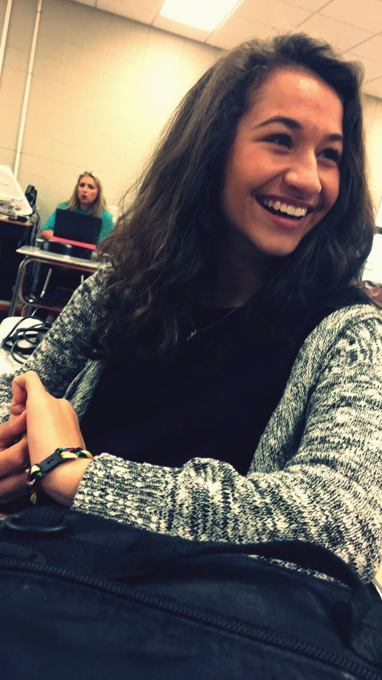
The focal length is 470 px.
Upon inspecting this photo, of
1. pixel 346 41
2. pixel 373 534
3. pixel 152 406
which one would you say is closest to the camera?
pixel 373 534

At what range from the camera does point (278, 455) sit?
67 cm

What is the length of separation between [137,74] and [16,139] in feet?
4.91

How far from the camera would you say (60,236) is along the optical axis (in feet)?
11.4

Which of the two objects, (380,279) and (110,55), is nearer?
(380,279)

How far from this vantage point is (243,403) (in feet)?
2.49

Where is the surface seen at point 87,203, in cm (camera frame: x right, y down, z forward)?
(-110, -144, 497)

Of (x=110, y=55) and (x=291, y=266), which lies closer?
(x=291, y=266)

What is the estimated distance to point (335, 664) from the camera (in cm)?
31

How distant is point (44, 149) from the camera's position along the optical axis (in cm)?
517

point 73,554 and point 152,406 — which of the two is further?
point 152,406

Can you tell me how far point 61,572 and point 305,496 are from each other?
0.25 metres

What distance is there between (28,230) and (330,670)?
4248 mm

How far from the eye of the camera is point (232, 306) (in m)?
0.90

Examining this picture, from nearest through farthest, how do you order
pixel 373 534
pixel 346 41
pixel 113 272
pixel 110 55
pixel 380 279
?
pixel 373 534
pixel 113 272
pixel 380 279
pixel 346 41
pixel 110 55

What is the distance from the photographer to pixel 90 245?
3.37 m

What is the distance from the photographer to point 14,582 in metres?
0.34

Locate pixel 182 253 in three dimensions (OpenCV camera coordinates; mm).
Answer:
(-17, -166, 907)

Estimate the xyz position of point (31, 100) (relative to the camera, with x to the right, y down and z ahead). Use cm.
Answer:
(-171, -256, 502)

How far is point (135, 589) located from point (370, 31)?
463cm

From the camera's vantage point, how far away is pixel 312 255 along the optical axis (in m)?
0.87

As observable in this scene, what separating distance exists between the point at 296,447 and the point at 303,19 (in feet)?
14.4

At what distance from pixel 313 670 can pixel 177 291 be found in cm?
69
